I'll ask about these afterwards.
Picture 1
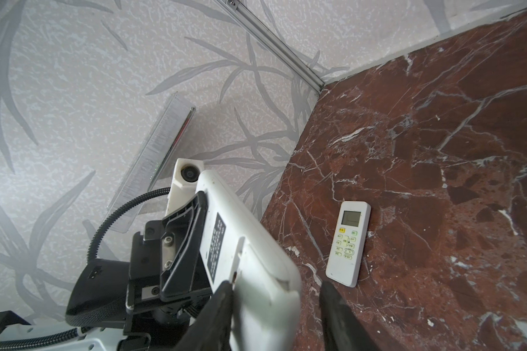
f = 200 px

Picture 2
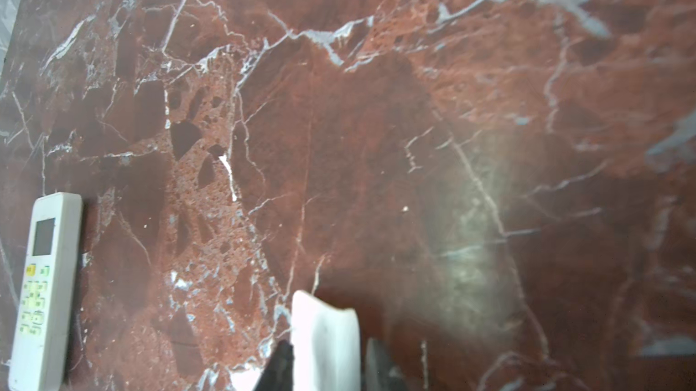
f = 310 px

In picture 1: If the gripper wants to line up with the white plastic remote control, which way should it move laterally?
right

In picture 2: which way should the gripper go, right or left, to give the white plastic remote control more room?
right

